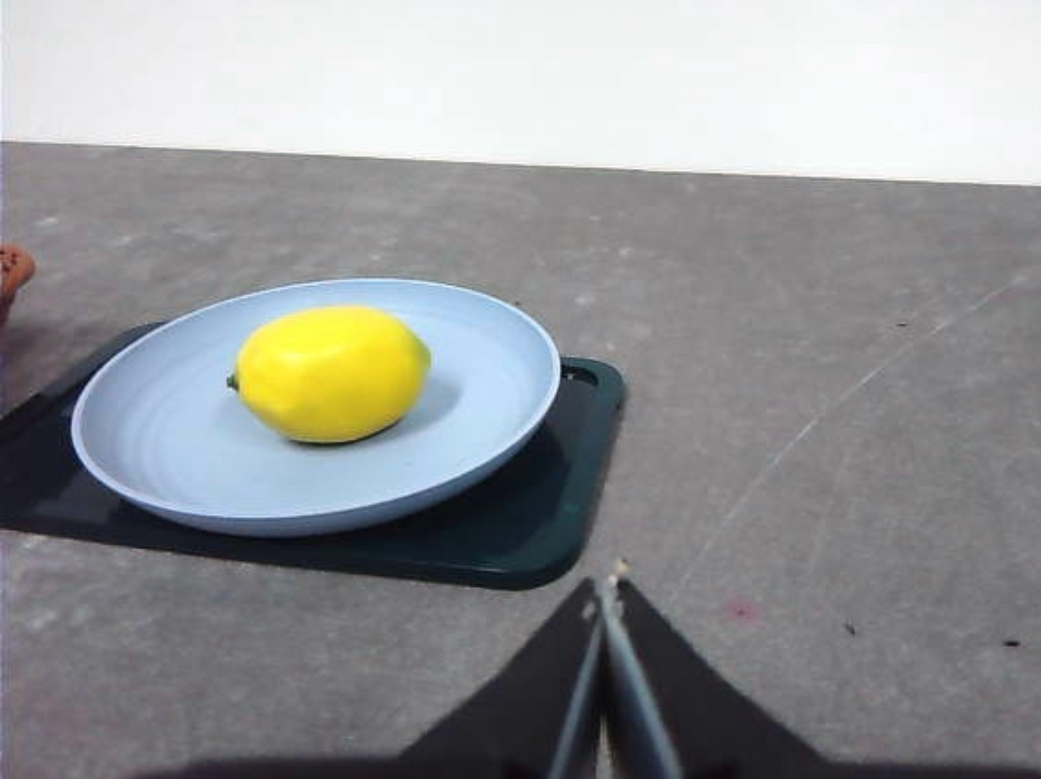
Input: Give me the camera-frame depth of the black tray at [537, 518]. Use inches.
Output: about 12.7 in
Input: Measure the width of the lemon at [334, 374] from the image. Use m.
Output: about 0.076 m
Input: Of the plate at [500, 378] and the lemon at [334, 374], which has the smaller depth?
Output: the lemon
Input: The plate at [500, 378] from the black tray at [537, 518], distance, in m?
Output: about 0.095 m
